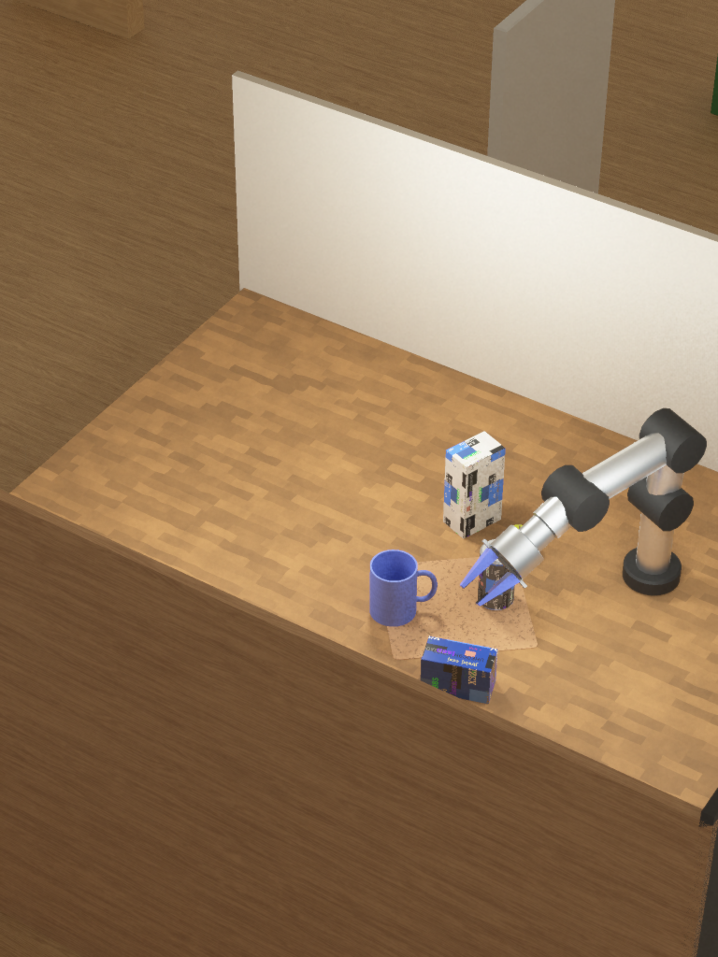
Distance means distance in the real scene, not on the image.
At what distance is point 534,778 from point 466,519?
0.995m

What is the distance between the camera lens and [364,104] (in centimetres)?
673.2

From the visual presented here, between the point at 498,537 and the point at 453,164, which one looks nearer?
the point at 498,537

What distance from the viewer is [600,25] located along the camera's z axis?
5.507m

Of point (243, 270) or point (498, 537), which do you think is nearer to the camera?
point (498, 537)

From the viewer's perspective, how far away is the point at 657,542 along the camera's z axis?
410.4cm

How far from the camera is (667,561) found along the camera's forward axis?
414.9 cm

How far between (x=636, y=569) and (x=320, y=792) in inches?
33.07

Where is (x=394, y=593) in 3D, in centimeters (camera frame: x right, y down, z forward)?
(6.4, 20.4, 404.7)

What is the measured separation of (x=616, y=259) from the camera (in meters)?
4.267

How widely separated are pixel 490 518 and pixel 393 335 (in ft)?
1.907

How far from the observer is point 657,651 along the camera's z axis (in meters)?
4.057

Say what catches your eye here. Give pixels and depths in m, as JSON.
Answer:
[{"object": "mug", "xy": [395, 588], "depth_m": 4.038}]

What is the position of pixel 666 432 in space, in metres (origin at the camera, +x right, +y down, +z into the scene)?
(0.532, -0.080, 3.963)

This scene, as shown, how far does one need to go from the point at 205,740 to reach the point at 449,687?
0.466 m

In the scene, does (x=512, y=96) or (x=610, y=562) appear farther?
(x=512, y=96)

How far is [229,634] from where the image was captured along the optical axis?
11.603 ft

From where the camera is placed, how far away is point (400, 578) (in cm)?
413.1
